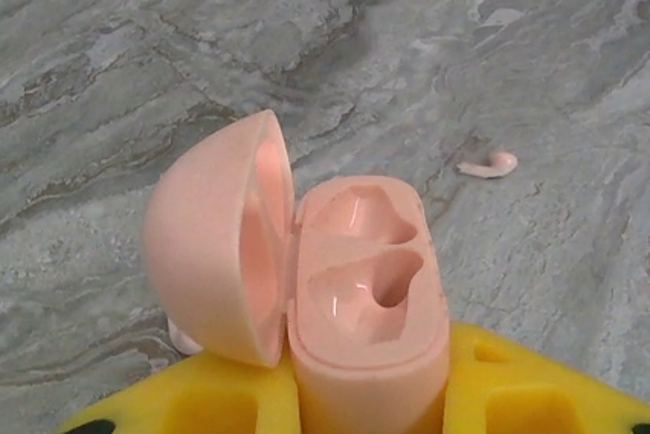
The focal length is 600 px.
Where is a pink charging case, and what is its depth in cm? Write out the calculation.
Pixel: (341, 272)
Edge pixels: (182, 156), (443, 391)
Size in pixels = √((443 − 182)² + (391 − 156)²) = 351 px
Physical size ≈ 4.4 cm
Distance from the camera = focal length × physical size ÷ size in pixels = 600 × 4.4 ÷ 351 = 7.5 cm
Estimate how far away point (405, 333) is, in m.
0.07
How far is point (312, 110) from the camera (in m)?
0.38
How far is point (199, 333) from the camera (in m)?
0.07
